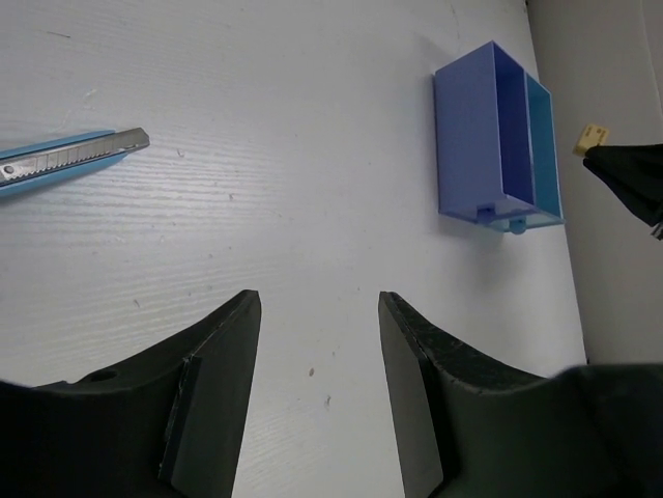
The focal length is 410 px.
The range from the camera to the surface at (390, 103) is 40 centimetres.
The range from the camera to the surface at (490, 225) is 48 centimetres.
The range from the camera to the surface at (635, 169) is 36 centimetres.
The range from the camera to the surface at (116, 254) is 22 centimetres.
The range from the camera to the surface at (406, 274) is 38 centimetres.
